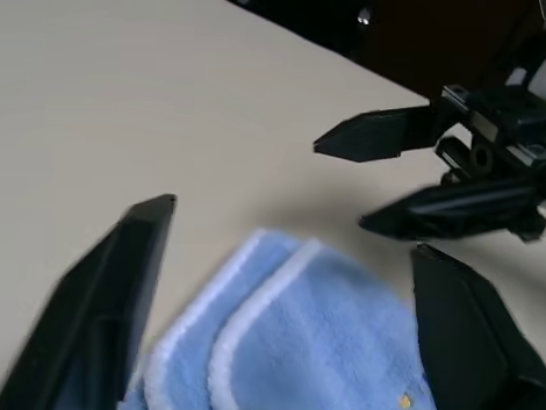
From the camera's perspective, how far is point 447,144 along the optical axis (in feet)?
0.875

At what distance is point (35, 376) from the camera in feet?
0.221

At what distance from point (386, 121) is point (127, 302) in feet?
0.683

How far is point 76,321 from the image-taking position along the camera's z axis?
3.06 inches

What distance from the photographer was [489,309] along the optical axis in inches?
3.87

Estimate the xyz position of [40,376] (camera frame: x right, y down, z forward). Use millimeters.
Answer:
(-35, 26, 67)

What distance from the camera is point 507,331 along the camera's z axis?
0.093m

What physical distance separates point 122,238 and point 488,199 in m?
0.182

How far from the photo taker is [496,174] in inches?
9.29

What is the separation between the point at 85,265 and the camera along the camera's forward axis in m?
0.092

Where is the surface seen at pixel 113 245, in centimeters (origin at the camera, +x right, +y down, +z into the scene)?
(-3.4, 0.9, 9.7)

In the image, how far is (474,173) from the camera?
9.89 inches

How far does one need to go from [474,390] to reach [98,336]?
0.075 metres

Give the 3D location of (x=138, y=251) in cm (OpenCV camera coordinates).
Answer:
(-2.8, 1.0, 9.7)

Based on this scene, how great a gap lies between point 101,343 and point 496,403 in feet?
0.247

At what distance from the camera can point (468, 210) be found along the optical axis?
21.7 cm
